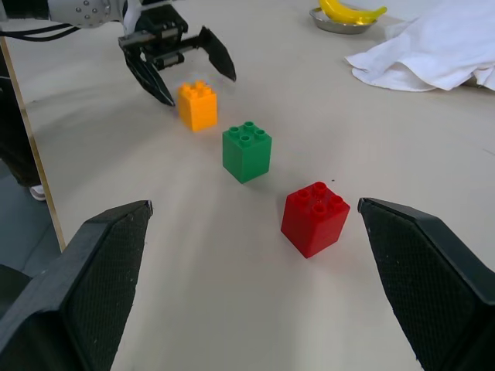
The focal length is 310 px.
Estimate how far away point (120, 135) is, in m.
0.33
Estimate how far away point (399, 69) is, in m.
0.44
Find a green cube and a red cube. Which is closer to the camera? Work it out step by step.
Green cube: pixel (246, 143), depth ≈ 25.4 cm
Red cube: pixel (315, 214), depth ≈ 19.7 cm
Compare the depths: 19.7 < 25.4
Closer to the camera: red cube
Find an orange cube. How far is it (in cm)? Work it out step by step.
Location: (196, 98)
Opposite edges: (195, 82), (199, 130)
Apparent size = √((199 - 195)² + (130 - 82)²) = 48 px
Real size ≈ 5.0 cm
Depth = focal length × real size / apparent size = 310 × 5.0 / 48 = 32.3 cm
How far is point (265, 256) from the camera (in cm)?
21.9
